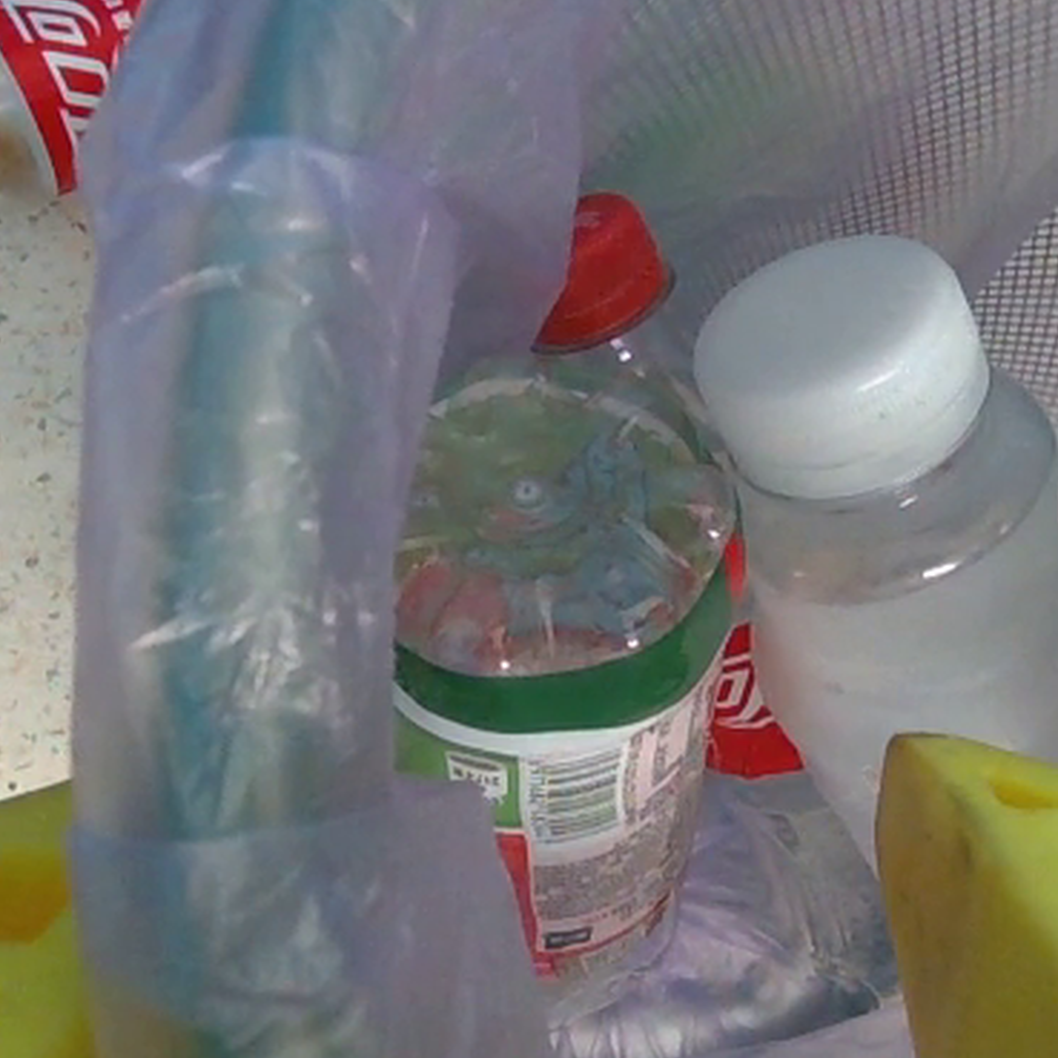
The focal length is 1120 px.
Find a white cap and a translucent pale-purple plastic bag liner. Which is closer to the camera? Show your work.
White cap: pixel (841, 362), depth: about 15.5 cm
Translucent pale-purple plastic bag liner: pixel (414, 38), depth: about 6.3 cm
Depths: 6.3 < 15.5
Closer to the camera: translucent pale-purple plastic bag liner
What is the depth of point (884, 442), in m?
0.157
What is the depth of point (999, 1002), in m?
0.067
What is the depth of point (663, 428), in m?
0.165
